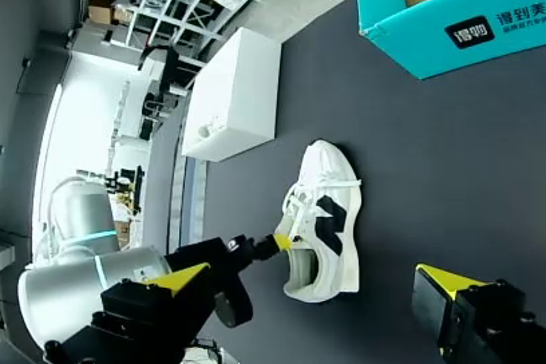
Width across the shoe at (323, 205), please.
Approx. 12.3 centimeters.
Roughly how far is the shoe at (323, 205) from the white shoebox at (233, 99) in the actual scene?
Approx. 36.1 centimeters.
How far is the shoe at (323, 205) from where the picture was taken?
Approx. 45.5 centimeters.
